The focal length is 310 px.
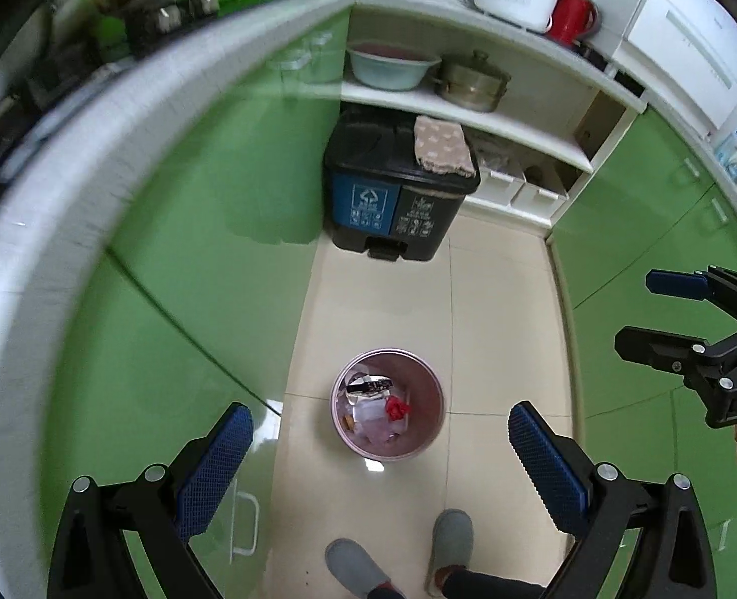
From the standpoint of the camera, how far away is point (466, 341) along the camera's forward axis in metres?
0.922

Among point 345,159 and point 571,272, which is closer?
point 345,159

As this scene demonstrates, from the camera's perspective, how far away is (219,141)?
0.716 ft

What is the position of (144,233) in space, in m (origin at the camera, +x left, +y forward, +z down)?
(0.138, 0.152, -0.043)

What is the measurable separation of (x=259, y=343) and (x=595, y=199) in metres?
1.136

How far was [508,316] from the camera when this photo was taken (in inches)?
38.66

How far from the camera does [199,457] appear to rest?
70mm

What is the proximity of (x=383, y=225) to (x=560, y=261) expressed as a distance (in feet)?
2.427

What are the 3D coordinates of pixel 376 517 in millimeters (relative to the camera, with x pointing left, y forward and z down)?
(-14, 654, 558)

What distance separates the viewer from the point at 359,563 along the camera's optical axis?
0.565 metres

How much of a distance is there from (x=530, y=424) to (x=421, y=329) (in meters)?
0.848

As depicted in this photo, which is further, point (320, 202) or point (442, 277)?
point (442, 277)

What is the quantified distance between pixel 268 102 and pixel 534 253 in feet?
3.844

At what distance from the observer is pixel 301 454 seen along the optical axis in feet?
2.349

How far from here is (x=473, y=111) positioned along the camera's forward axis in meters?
0.855

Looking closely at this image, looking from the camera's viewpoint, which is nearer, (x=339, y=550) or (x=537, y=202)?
(x=339, y=550)

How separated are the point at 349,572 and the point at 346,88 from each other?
4.492 feet

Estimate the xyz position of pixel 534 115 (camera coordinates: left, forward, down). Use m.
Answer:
(-0.647, 0.948, -0.753)

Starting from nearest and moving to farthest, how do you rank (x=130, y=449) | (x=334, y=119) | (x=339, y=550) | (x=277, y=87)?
(x=130, y=449), (x=277, y=87), (x=339, y=550), (x=334, y=119)

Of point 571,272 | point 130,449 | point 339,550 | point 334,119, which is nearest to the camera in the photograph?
point 130,449

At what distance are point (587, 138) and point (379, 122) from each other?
0.864m

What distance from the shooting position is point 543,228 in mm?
1152

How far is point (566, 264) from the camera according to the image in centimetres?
101.9
